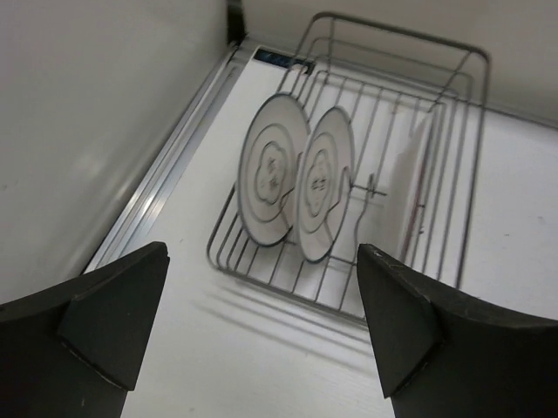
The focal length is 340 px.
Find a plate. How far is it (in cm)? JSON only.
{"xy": [277, 132], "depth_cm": 39.5}
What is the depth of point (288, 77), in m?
0.585
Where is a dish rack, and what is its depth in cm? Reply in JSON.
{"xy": [388, 89], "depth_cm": 56.9}
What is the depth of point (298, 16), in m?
0.579
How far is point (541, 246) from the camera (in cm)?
46.1
